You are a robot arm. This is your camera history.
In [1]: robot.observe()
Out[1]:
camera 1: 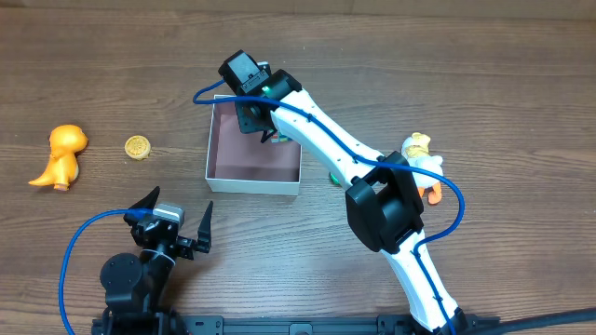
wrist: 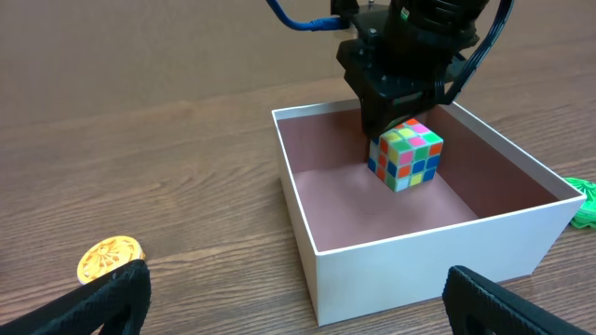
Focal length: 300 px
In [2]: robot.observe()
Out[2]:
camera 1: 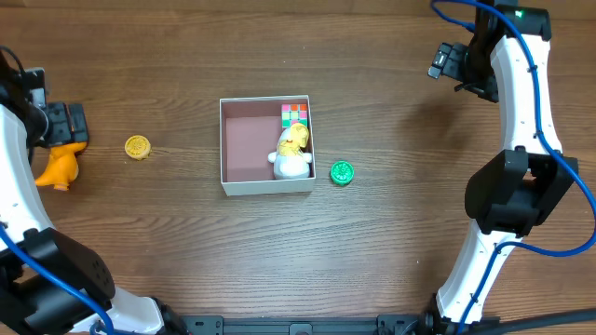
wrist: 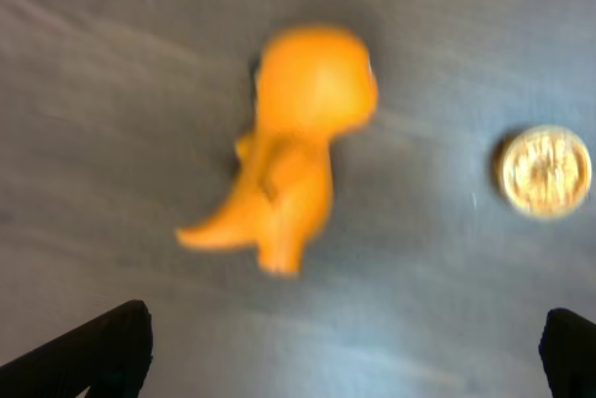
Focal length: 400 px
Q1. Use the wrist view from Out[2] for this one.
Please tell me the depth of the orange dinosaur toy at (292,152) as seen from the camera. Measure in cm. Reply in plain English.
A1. Measured from the camera, the orange dinosaur toy at (292,152) is 22.9 centimeters away.

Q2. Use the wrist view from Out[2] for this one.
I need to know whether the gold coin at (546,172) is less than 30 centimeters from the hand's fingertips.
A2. yes

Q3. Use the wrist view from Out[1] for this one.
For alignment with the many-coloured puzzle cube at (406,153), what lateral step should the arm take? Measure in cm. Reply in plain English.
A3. Measured sideways from the fingers, the position of the many-coloured puzzle cube at (406,153) is 11.3 centimeters to the right.

